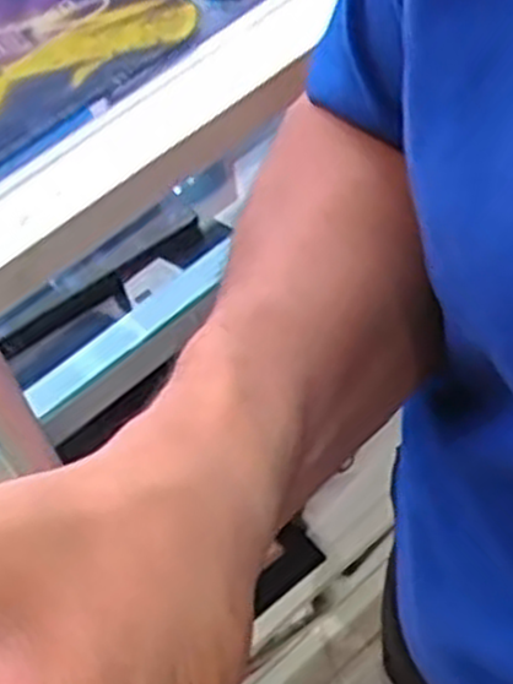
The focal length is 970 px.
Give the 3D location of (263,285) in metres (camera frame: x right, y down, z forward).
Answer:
(0.002, -0.016, 0.288)

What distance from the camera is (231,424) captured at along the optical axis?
0.221 meters

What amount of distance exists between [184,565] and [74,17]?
0.323m

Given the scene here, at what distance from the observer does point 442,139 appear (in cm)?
25.8

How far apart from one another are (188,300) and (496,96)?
379 millimetres

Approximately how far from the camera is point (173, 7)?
1.439 feet

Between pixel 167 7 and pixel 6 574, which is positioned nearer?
pixel 6 574

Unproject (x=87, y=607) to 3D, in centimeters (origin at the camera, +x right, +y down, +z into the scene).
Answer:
(-2.9, 4.6, 16.6)

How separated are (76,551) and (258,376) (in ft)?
0.265

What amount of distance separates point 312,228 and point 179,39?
0.154 m

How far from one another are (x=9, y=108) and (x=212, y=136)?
0.083 m

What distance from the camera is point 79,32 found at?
43.6 centimetres

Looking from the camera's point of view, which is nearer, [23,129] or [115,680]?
[115,680]

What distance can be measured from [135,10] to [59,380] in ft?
0.731

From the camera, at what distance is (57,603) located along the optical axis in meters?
0.165

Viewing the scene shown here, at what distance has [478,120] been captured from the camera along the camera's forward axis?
24.2 centimetres

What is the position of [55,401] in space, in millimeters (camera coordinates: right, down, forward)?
(-116, 35, 566)

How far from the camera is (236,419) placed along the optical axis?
22.3 cm

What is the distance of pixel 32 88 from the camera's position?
41.6cm

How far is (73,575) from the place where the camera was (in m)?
0.170
